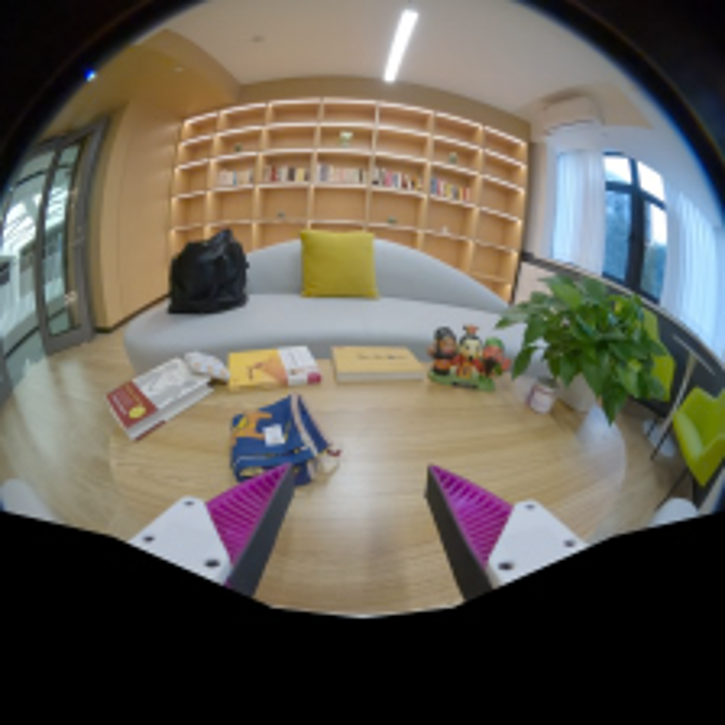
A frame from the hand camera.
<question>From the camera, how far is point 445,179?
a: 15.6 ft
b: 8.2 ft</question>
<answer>b: 8.2 ft</answer>
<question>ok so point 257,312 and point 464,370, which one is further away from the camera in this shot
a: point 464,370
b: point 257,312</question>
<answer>b: point 257,312</answer>
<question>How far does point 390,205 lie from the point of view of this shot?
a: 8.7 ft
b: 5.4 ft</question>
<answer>a: 8.7 ft</answer>
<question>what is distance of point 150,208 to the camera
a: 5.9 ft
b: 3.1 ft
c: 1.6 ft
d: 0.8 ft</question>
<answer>a: 5.9 ft</answer>
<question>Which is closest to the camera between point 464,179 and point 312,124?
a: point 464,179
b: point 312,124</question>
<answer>b: point 312,124</answer>
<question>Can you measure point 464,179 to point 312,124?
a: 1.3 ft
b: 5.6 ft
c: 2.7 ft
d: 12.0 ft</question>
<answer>b: 5.6 ft</answer>
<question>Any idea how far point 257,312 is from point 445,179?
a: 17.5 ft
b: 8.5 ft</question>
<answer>b: 8.5 ft</answer>
